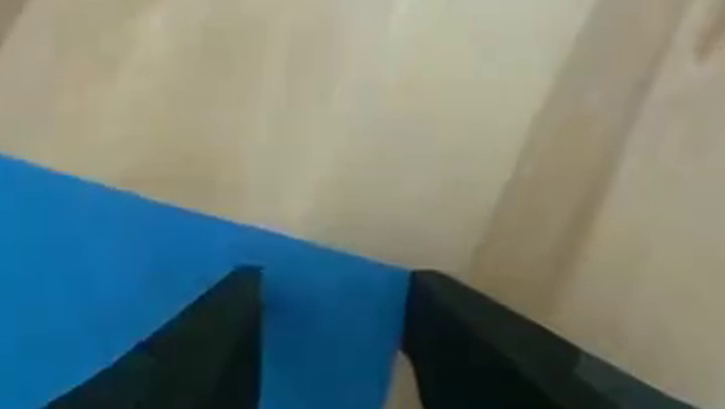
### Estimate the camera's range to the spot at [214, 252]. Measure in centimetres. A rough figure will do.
approximately 10 cm

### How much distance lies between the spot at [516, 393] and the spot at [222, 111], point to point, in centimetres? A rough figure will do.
approximately 6 cm

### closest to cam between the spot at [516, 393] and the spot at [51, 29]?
the spot at [516, 393]

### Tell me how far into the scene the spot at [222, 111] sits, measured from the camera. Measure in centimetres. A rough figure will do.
approximately 10 cm

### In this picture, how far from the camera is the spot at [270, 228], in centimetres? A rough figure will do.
approximately 10 cm

